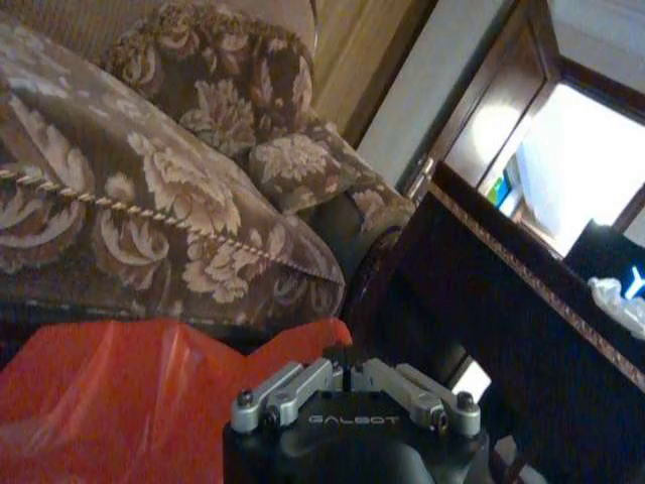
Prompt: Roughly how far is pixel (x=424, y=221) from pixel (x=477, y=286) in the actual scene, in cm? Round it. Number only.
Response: 13

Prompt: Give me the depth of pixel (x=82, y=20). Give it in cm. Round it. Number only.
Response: 104

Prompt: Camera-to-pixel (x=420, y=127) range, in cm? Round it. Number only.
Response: 251

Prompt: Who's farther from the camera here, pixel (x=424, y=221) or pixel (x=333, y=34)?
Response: pixel (x=333, y=34)

